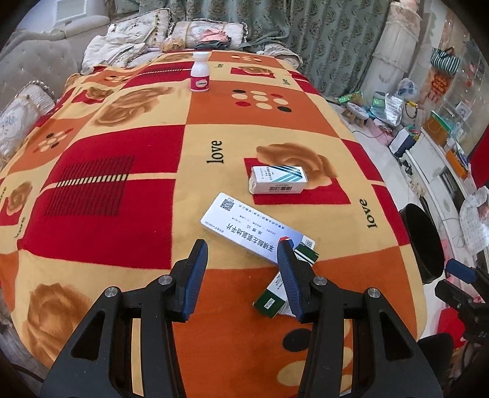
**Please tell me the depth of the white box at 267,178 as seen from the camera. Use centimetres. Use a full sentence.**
The estimated depth of the white box at 267,178 from the camera is 22.8 centimetres.

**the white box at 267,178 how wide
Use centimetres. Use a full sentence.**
For the white box at 267,178, the width is 3.5 centimetres.

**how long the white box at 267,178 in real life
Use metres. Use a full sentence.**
The span of the white box at 267,178 along its longest direction is 0.075 metres.

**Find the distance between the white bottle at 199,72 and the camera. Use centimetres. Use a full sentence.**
Relative to the camera, the white bottle at 199,72 sits at a depth of 37.1 centimetres.

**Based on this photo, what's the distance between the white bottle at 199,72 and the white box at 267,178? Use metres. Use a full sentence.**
The 3D distance between the white bottle at 199,72 and the white box at 267,178 comes to 0.343 metres.

